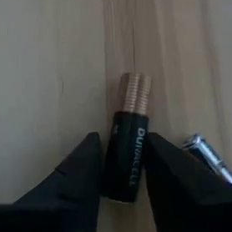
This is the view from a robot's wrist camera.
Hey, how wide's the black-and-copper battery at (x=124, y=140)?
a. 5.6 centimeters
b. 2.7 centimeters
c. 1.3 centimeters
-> c
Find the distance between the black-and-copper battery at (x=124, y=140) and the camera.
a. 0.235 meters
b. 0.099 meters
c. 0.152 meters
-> b
